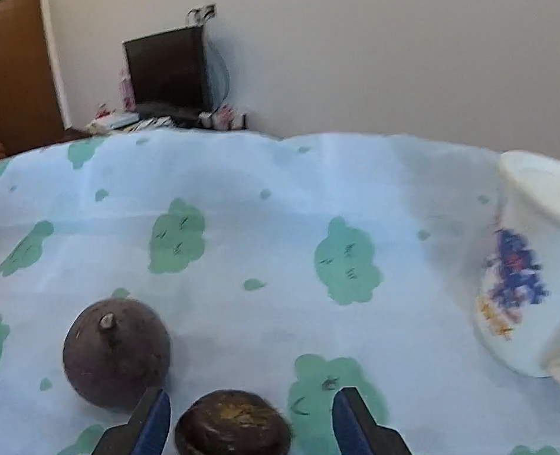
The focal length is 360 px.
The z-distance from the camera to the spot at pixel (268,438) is 11.0 centimeters.
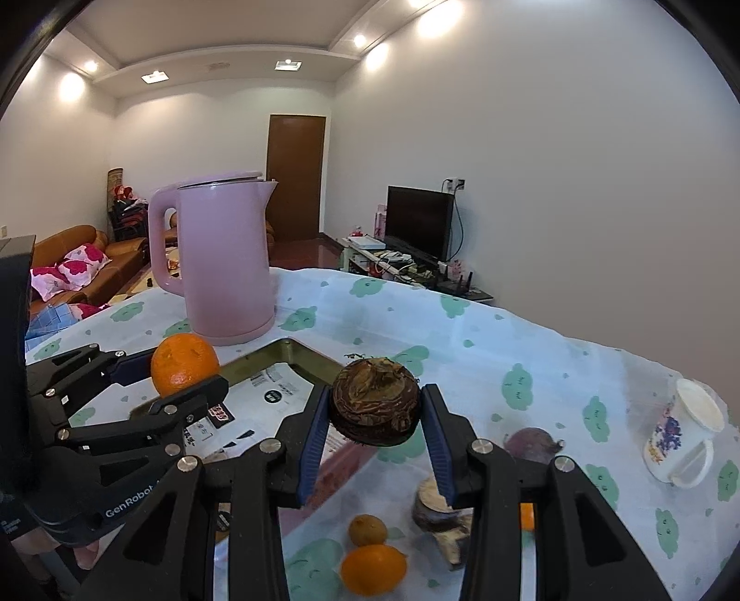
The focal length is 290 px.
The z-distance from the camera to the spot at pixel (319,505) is 17.4 centimeters.
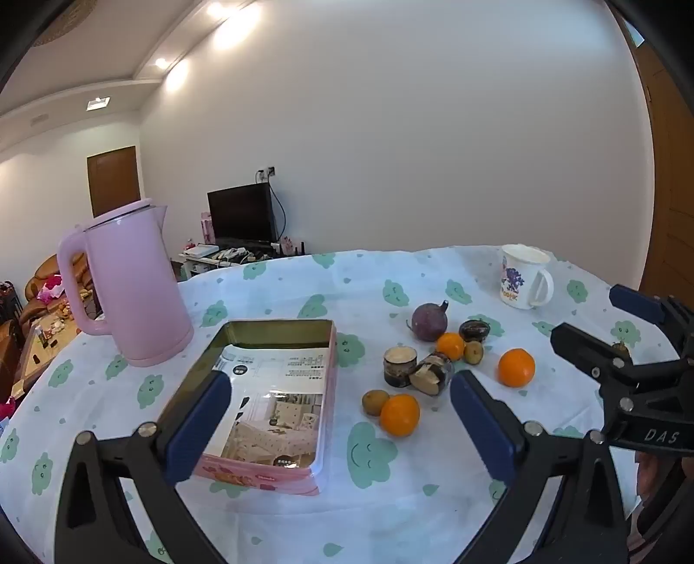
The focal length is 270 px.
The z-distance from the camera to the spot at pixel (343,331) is 37.7 centimeters.
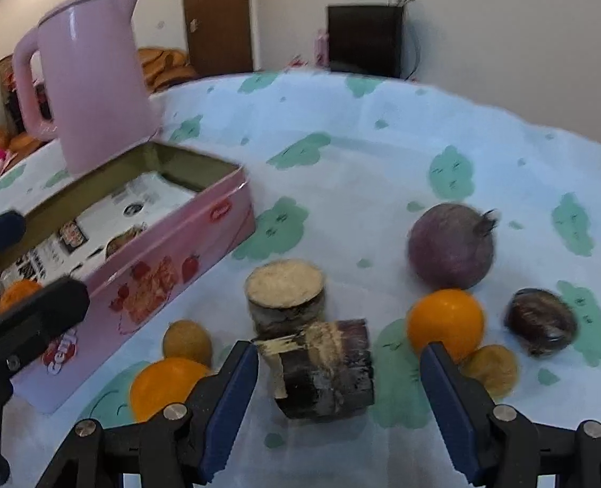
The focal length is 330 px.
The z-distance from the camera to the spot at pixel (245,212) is 21.1 centimeters.
